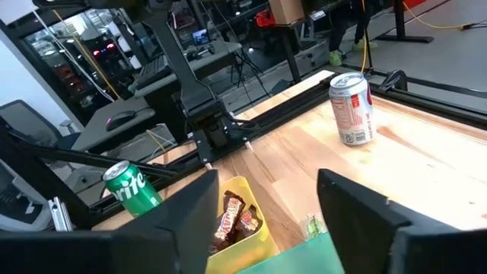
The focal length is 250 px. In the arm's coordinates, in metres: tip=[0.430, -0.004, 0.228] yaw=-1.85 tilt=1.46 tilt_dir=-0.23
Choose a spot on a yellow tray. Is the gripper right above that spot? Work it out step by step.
Yellow tray: at (262, 228)
Where the gripper would land: below the image
Offset right in the image ≈ -0.062 m
Offset up in the image ≈ 0.133 m
Image right, in the arm's axes = (cos(yaw), sin(yaw)) = (cos(-1.85), sin(-1.85)) = (-0.276, -0.961)
Image up, in the arm's axes = (-sin(yaw), cos(yaw)) = (0.961, -0.276)
Move = offset right * image right + offset up * image up = -0.062 * (-0.276, -0.961) + 0.133 * (0.961, -0.276) = (0.145, 0.023) m
Goal = tip + move = (0.430, -0.004) + (0.145, 0.023) = (0.575, 0.019) m
Distance to move = sqrt(0.145^2 + 0.023^2) = 0.147 m
Lined up (within 0.02 m)? 0.147 >= 0.02, so no
